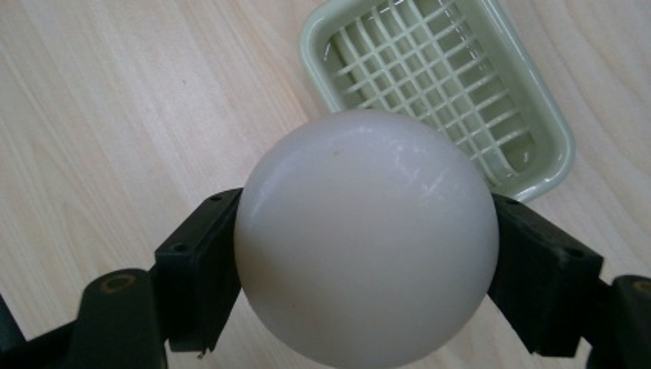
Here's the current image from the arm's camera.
I'm trying to tell which is farther from the camera, the white ball near [366, 237] or the light green basket tray near [528, 129].
The light green basket tray.
I'm trying to tell which is farther from the camera, the point at [177, 142] or the point at [247, 251].
The point at [177, 142].
I'm trying to tell which is farther from the camera, the point at [326, 294] or the point at [140, 51].
The point at [140, 51].
In this picture, how far from the camera is the point at [59, 285] (centimeters)?
20.3 cm.
the point at [280, 53] further than 12 cm from cam
(Y/N)
Y.
camera to the point at [149, 16] distance pls
(Unit: centimeters)
18.7 cm.
I'd like to know the distance between the white ball near [366, 237] and the point at [149, 16]. (Unit: centimeters)
19.1 cm.
